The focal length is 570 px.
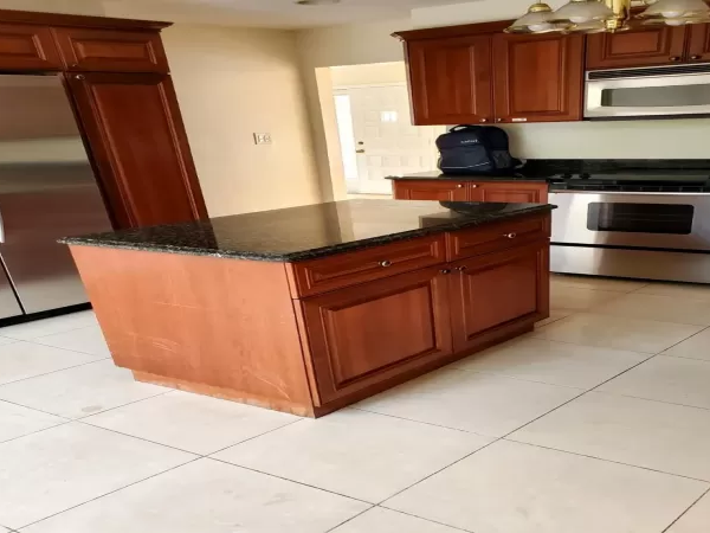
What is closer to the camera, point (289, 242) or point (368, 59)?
point (289, 242)

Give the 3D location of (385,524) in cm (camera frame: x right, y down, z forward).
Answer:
(9, 74, 165)

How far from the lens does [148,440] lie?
223 cm

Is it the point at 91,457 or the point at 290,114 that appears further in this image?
the point at 290,114

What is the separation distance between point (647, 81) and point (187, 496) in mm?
3619

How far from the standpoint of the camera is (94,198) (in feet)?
12.6

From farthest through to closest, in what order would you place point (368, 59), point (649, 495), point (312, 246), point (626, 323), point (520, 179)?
point (368, 59)
point (520, 179)
point (626, 323)
point (312, 246)
point (649, 495)

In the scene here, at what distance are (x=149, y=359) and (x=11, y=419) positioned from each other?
2.03 feet

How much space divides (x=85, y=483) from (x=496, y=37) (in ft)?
12.5

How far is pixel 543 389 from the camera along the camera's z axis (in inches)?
93.0

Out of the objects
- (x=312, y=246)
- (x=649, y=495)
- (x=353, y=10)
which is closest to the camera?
(x=649, y=495)

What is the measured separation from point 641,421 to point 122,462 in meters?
1.89

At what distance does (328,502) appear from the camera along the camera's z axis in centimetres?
176

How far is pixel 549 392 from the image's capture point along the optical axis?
233 cm

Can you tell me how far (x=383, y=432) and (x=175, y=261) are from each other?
110cm

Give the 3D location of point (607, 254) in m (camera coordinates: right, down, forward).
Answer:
(1.67, -0.08, 3.82)

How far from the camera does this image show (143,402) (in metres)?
2.57

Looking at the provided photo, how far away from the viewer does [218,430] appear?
2.26 meters

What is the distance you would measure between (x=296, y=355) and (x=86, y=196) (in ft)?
7.84

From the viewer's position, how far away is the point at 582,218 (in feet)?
12.7

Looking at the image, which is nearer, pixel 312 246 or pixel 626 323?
pixel 312 246

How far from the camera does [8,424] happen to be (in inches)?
96.0

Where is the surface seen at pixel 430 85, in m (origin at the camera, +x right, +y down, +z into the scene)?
(0.59, -1.43, 4.54)
